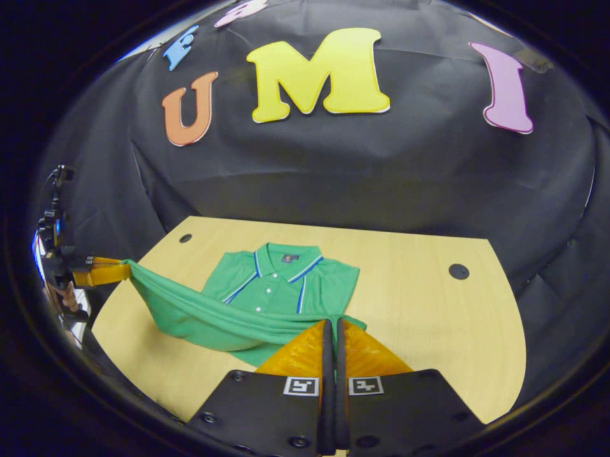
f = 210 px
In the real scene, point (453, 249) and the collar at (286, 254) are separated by 0.440 m, point to point.
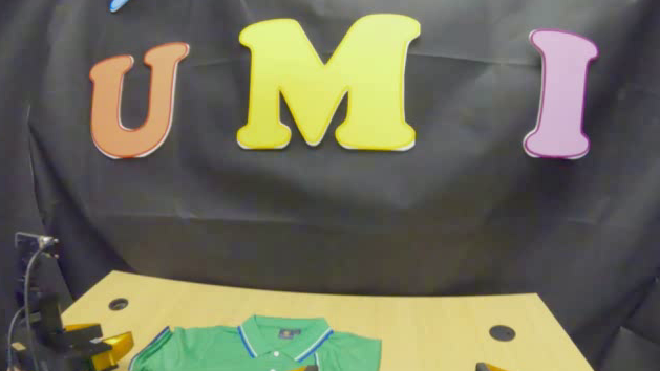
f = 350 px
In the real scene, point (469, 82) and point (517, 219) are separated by 0.329 m, point to point.
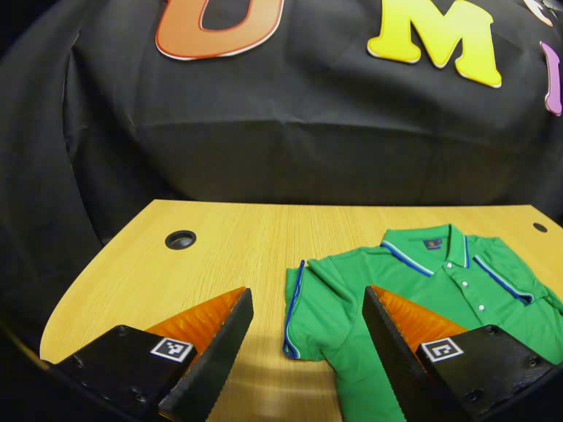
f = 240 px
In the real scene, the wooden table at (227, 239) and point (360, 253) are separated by 0.205 m, point to point.
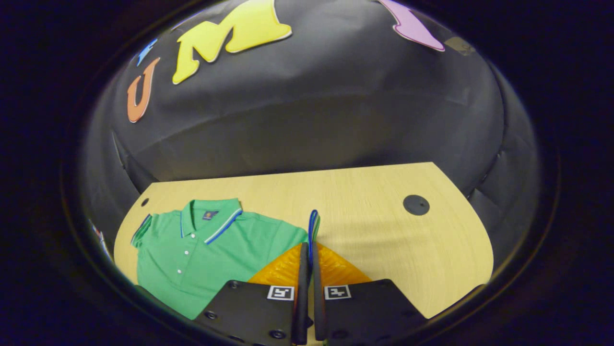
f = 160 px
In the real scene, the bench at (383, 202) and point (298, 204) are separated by 0.157 m, point to point.
